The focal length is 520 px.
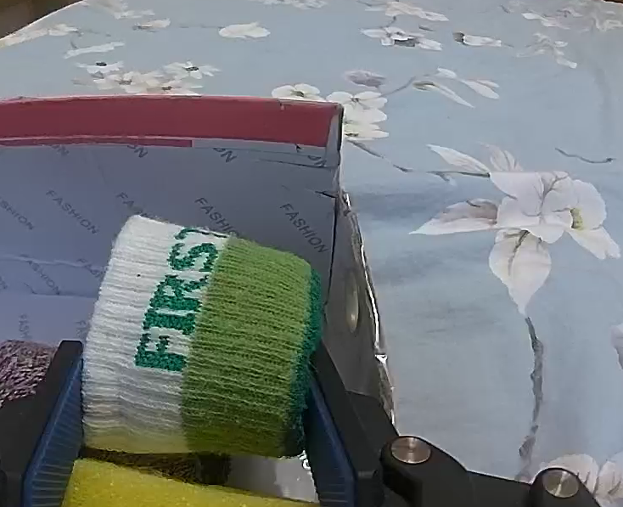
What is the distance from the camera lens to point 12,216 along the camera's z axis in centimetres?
17.1

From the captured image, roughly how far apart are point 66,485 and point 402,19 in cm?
69.5

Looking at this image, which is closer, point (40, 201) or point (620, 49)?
point (40, 201)

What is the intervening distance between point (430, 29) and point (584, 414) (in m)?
0.59

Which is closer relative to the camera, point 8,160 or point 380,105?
point 8,160

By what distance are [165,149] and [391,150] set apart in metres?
0.18

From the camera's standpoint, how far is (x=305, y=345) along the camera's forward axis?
10.6 centimetres

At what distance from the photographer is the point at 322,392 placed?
0.323 feet

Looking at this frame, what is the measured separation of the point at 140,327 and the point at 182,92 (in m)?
0.31

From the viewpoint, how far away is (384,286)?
0.683ft

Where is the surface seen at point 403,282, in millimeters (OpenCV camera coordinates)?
(38, 12, 210)

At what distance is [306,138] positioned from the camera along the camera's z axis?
0.465ft

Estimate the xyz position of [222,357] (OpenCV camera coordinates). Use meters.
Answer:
(-0.017, 0.021, 0.100)

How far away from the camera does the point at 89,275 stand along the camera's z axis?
19.0 centimetres

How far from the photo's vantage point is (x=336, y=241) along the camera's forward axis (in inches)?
6.44

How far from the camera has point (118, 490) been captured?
0.09m

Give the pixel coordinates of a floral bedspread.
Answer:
(575,175)

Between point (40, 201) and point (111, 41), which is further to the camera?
point (111, 41)
